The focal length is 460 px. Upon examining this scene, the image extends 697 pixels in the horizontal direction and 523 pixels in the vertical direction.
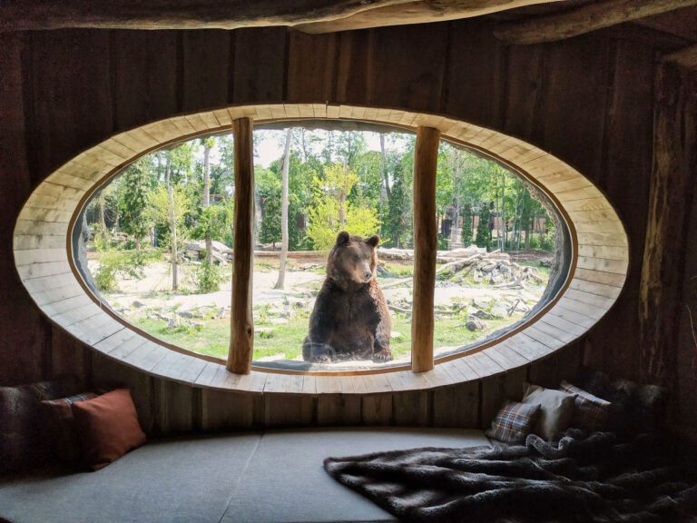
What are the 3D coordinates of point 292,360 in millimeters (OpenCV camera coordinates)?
(-335, 596, 2758)

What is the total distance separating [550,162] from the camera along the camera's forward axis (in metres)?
2.34

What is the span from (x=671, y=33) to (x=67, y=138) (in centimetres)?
282

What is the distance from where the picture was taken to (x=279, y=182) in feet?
8.74

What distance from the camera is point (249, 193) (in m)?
2.43

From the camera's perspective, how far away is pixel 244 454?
2141 mm

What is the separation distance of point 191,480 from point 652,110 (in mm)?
2750

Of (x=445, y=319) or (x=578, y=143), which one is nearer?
(x=578, y=143)

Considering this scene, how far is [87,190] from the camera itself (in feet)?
8.02

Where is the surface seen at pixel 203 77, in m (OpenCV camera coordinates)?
(-0.67, -0.85, 2.13)

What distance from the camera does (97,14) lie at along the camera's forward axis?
1.71 m

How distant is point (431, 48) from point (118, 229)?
193 cm

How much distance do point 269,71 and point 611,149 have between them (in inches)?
67.6

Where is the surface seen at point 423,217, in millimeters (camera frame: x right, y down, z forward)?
(409, -240, 2510)

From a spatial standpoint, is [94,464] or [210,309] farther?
[210,309]

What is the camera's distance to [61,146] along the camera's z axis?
214 centimetres

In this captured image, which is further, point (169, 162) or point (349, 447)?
point (169, 162)

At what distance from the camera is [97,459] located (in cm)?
201

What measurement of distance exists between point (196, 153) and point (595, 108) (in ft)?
6.90

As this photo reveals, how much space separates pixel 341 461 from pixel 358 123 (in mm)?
1764

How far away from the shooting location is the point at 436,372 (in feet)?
8.43
